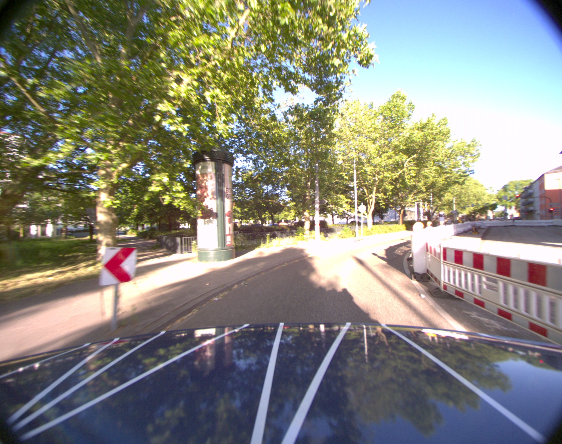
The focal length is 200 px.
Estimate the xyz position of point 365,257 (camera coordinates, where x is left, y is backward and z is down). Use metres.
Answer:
(-4.10, -9.70, 1.61)

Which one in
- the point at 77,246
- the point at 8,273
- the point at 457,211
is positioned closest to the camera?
the point at 8,273

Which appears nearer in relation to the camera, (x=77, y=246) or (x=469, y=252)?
(x=469, y=252)

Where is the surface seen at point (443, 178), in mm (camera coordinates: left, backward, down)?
(-22451, -27533, -6366)

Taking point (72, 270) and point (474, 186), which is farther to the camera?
point (474, 186)

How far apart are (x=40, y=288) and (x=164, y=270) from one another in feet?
9.30

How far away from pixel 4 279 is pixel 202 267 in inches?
247

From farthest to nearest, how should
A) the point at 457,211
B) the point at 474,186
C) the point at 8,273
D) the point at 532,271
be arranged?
the point at 457,211 > the point at 474,186 > the point at 8,273 > the point at 532,271

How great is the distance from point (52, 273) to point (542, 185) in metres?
85.8

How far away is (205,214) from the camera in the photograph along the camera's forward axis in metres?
7.66

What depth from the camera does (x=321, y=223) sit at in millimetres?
27340

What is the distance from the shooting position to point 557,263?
26.1 ft

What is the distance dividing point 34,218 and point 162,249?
2149cm

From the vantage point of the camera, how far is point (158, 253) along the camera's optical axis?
39.3 feet

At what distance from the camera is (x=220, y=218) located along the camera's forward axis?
7.77 meters

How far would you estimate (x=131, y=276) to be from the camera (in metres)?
6.35

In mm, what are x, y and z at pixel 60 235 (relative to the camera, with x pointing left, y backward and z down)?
(42046, -37400, 2052)

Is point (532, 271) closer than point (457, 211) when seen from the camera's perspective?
Yes

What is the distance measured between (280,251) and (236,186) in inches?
395

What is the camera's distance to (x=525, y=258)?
8.96 meters

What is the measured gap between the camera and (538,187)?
178 ft

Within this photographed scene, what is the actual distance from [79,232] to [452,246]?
221ft

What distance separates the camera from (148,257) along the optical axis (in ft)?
35.6
